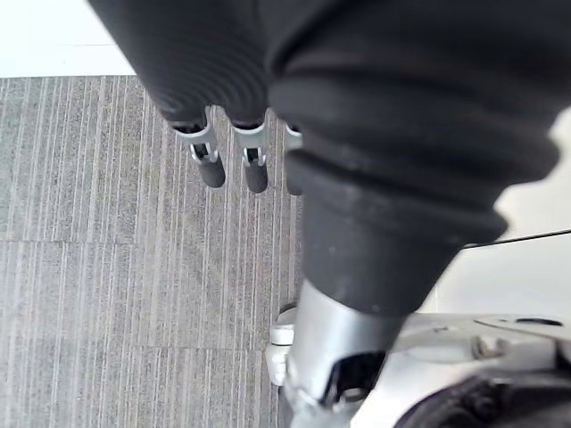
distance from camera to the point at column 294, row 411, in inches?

About 3.2 inches.

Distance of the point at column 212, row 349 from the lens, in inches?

About 22.4 inches.

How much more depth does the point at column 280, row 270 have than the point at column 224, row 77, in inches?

About 18.9 inches.

